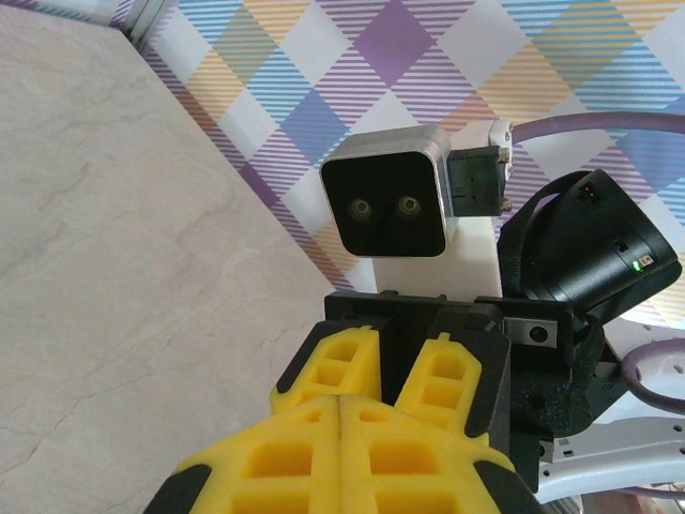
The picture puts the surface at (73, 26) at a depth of 58.9 centimeters.
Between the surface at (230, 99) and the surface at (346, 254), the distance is 33.6 centimeters.
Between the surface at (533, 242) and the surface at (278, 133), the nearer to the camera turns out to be the surface at (533, 242).
